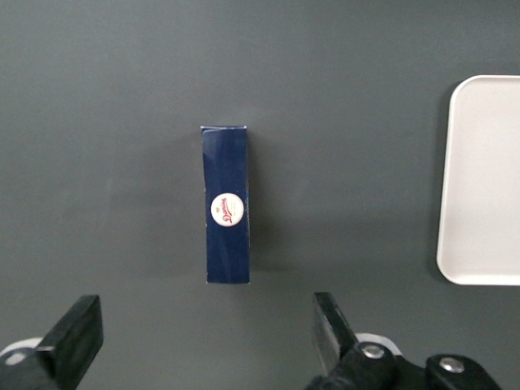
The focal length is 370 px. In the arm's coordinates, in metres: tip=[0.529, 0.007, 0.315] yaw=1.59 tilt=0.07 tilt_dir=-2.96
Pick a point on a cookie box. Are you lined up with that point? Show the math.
Cookie box: at (228, 218)
Going straight down, the gripper lands at: (219, 210)
Error right in the picture ≈ 0.009 m
Error up in the picture ≈ -0.008 m
Picture right, in the arm's axes = (cos(yaw), sin(yaw)) = (cos(1.59), sin(1.59)) = (-0.019, 1.000)
Picture up, in the arm's axes = (-sin(yaw), cos(yaw)) = (-1.000, -0.019)
Move = error right · picture right + error up · picture up = 0.009 · (-0.019, 1.000) + (-0.008) · (-1.000, -0.019) = (0.008, 0.009) m
Goal = tip + move = (0.529, 0.007) + (0.008, 0.009) = (0.537, 0.016) m
Length of the move = √(0.008² + 0.009²) = 0.012 m
Lined up (within 0.02 m)? 0.012 < 0.02, so yes
